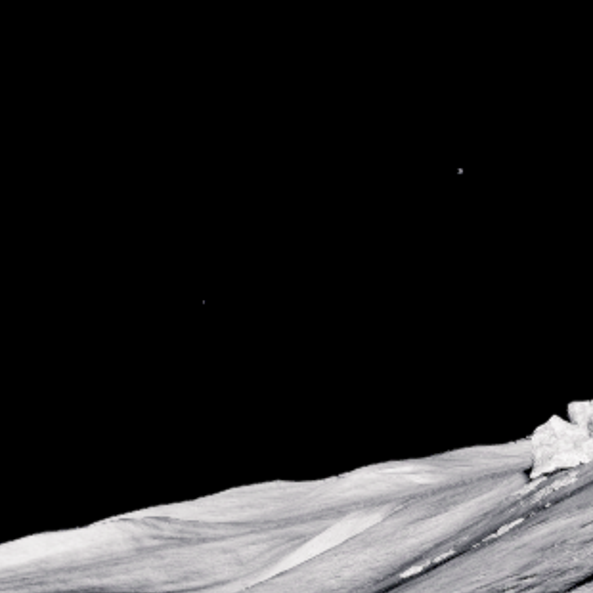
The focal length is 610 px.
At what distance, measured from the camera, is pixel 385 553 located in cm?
6331

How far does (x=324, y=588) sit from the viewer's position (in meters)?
59.7

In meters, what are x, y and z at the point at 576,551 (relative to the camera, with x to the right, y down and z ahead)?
(11.90, 10.88, 22.89)

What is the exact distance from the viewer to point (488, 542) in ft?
112

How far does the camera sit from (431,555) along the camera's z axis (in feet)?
164

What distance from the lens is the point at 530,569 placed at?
2347cm

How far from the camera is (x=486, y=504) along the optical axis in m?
62.7

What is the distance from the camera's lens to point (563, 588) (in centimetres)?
1950

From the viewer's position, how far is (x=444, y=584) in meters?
27.6

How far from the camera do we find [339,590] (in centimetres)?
5599
